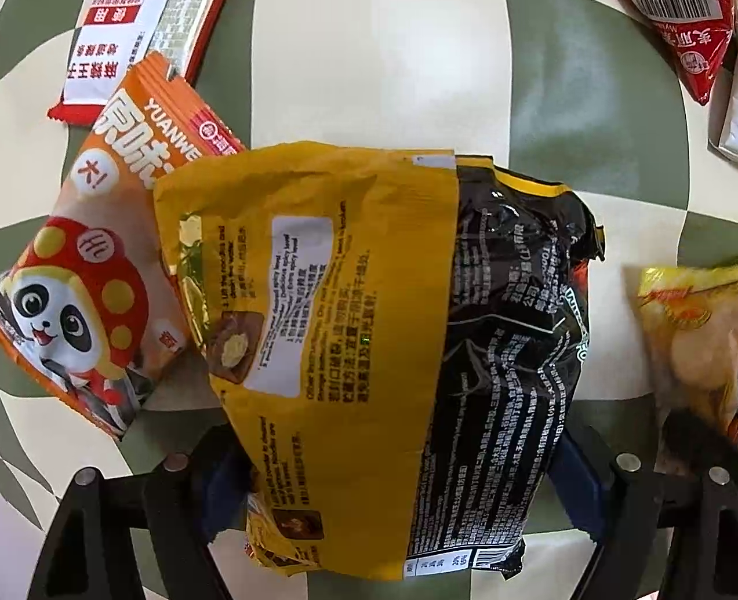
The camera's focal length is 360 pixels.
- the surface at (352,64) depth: 8.9 centimeters
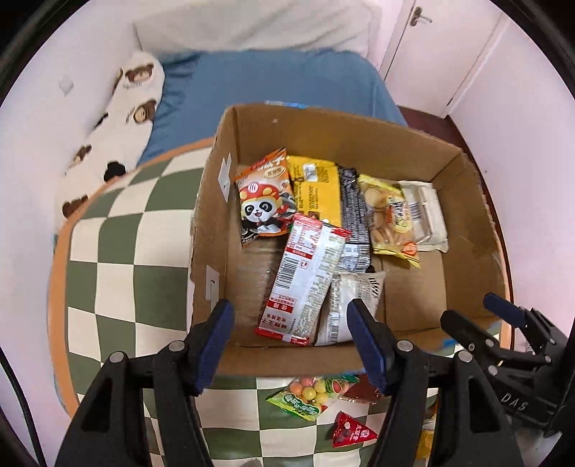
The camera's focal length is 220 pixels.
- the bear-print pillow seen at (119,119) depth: 65.6 centimeters
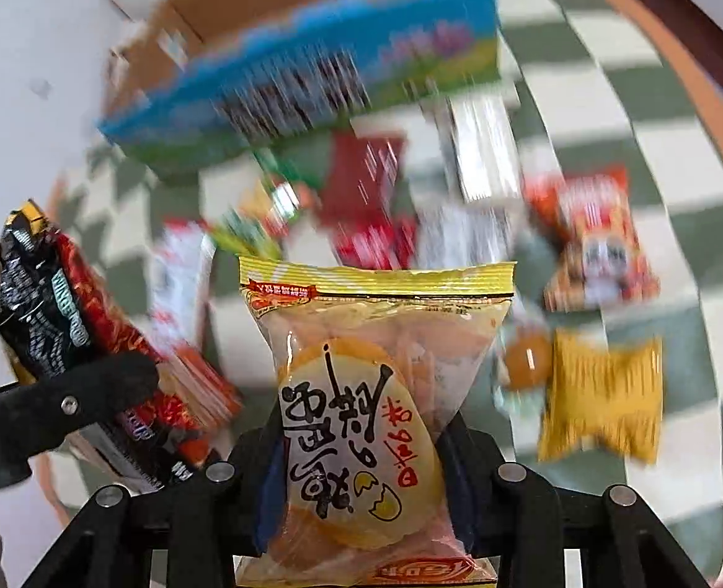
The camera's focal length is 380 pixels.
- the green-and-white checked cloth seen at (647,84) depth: 25.0 centimeters
